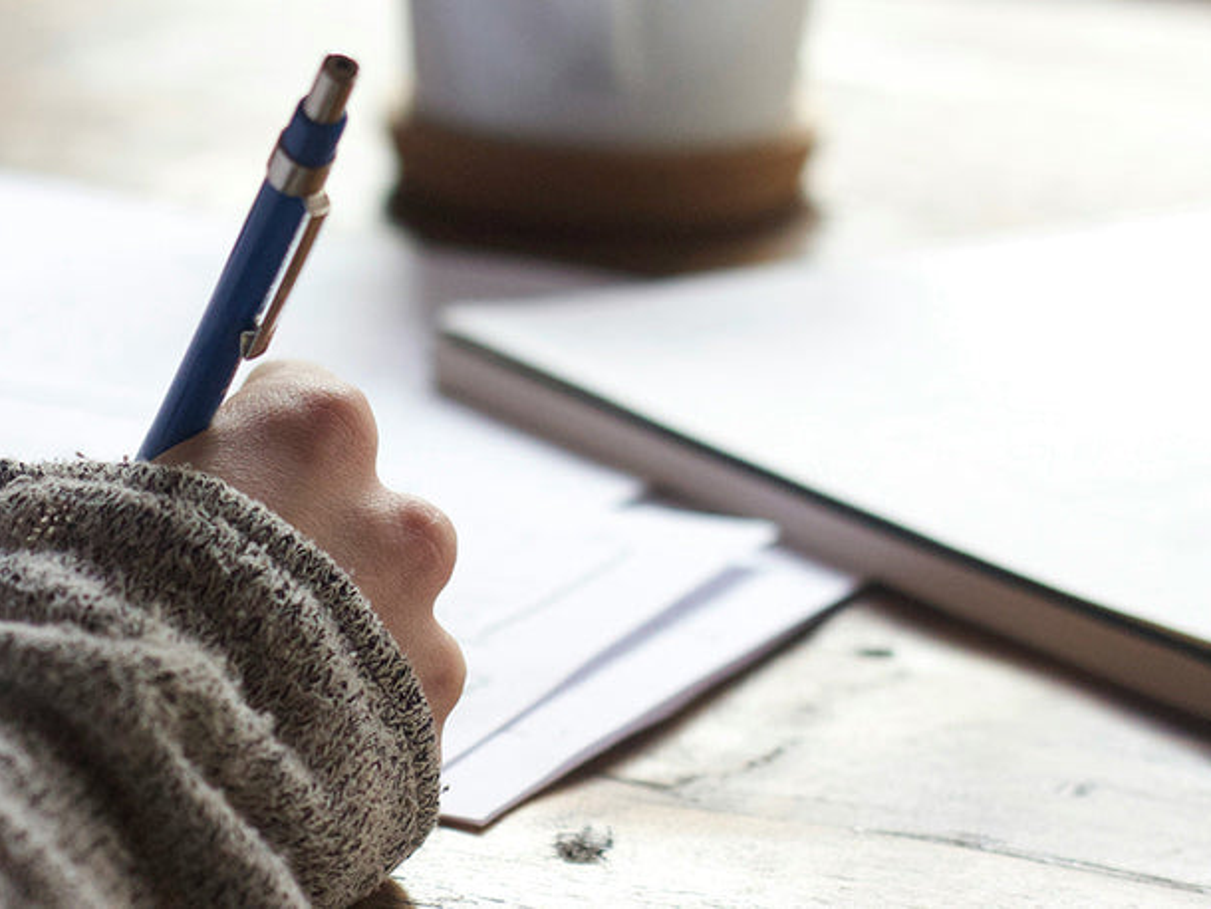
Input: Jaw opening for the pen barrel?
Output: The pen barrel has a width of 10 millimeters.
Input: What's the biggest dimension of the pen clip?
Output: From one end to the other, the pen clip is roughly 36 millimeters.
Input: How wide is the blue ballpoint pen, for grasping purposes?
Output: The width of the blue ballpoint pen is 13 millimeters.
